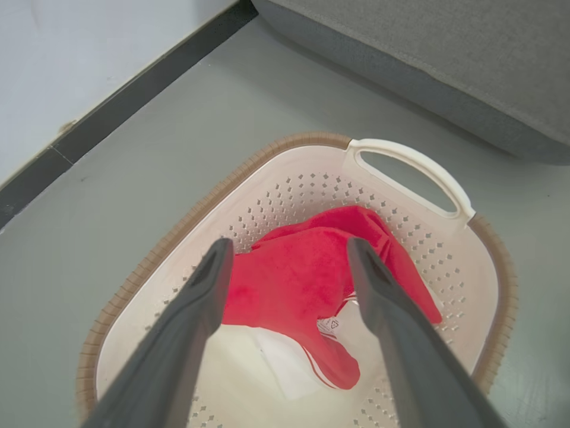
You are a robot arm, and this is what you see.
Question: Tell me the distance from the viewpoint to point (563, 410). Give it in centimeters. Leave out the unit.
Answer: 29.6

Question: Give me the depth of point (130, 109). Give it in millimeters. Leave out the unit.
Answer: 440

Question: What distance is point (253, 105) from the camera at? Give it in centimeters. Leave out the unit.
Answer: 44.8

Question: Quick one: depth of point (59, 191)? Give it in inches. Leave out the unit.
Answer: 15.2

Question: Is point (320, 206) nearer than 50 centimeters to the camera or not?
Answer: Yes

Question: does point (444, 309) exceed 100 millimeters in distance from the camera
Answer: Yes

